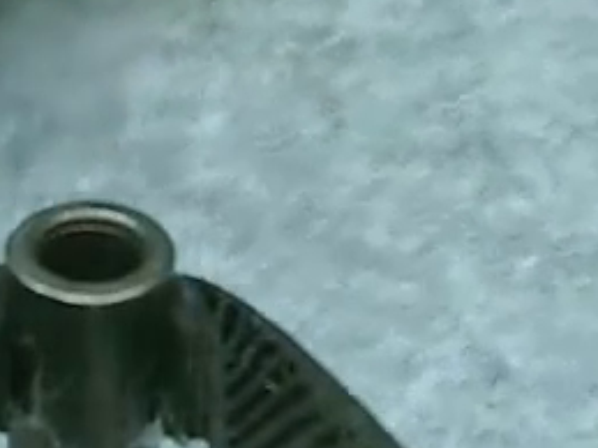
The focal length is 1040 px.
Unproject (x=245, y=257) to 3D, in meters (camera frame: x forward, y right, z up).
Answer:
(0.192, -0.010, -0.006)

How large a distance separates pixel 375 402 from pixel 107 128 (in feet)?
0.226

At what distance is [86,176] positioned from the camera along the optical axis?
0.194 m

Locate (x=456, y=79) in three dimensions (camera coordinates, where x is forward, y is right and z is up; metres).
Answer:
(0.191, 0.028, 0.026)

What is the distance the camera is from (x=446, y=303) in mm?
190

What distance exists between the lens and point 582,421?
7.46 inches

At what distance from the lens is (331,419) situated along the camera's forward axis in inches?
4.07

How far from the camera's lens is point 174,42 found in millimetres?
193

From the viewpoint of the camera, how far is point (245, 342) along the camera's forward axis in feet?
0.378

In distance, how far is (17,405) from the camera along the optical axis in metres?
0.117

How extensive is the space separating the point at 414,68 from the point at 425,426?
6.3cm

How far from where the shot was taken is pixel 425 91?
0.191 m

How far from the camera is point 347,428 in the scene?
0.335ft

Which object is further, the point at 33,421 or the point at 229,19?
the point at 229,19

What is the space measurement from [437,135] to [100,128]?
0.062 m

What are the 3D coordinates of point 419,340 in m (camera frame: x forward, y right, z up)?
(0.191, 0.021, -0.020)

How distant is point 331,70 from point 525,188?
3.9cm

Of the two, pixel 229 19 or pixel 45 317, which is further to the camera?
pixel 229 19

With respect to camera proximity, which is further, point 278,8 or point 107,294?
point 278,8

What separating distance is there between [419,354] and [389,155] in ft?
0.115
